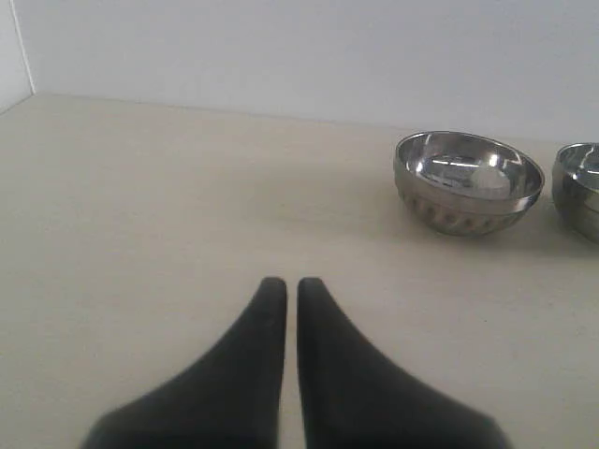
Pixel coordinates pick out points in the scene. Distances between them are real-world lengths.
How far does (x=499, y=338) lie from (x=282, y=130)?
0.401 meters

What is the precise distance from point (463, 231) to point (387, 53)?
288 millimetres

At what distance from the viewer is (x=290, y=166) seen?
22.19 inches

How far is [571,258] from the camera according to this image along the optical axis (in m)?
0.437

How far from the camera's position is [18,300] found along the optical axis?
1.184 ft

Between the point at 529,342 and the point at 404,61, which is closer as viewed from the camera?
the point at 529,342

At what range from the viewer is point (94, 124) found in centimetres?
63.4

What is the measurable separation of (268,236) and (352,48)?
31.5 centimetres

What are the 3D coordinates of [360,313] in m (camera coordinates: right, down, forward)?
(0.050, 0.088, 0.368)

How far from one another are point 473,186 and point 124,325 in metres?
0.365

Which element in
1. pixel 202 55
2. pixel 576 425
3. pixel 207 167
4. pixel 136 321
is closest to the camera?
pixel 576 425

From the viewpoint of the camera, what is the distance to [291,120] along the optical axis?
680 millimetres

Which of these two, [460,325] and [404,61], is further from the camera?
[404,61]

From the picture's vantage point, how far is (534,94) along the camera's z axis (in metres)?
0.630

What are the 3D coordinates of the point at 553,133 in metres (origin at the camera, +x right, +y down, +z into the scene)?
(0.362, -0.100, 0.659)

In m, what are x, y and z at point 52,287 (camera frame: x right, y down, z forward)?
(-0.197, 0.068, 0.374)

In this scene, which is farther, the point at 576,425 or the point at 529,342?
the point at 529,342

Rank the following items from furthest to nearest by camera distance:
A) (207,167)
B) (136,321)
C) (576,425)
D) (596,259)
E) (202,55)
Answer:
(202,55) → (207,167) → (596,259) → (136,321) → (576,425)

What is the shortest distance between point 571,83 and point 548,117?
51 millimetres

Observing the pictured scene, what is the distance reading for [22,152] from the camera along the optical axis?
22.03 inches

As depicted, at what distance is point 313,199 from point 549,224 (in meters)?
0.247

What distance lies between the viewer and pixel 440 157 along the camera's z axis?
1.654 ft

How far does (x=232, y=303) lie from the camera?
37.0 cm
